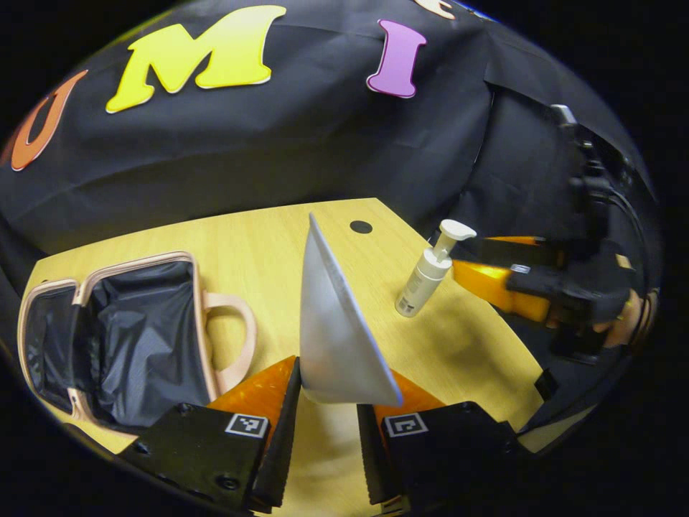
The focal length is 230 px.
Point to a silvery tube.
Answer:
[333, 323]

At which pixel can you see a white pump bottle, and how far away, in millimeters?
[430, 269], 276 millimeters

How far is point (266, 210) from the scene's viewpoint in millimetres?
524

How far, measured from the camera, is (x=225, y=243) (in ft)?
1.353

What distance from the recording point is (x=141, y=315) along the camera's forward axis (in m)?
0.234

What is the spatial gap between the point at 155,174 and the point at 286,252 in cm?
34.9

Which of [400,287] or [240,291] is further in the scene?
[400,287]

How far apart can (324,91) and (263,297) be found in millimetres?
471

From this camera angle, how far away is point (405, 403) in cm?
8.2

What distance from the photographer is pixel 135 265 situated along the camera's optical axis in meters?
0.246

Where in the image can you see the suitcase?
(125,337)

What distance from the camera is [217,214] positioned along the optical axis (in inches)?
18.67

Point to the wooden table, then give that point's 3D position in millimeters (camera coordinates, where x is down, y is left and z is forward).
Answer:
(275, 251), at (-15, 128, 417)

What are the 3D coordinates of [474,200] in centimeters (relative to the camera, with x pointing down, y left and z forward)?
(-21.7, -43.1, 65.1)

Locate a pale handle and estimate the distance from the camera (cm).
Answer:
[232, 337], 26.2 cm

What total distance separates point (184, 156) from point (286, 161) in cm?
22.6

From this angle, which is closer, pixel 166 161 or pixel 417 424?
pixel 417 424

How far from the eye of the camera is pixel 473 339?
0.327 meters

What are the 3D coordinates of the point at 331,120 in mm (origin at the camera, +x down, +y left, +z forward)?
(-344, 23, 419)

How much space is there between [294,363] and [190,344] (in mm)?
202

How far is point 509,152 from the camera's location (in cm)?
50.5

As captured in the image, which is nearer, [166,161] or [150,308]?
[150,308]
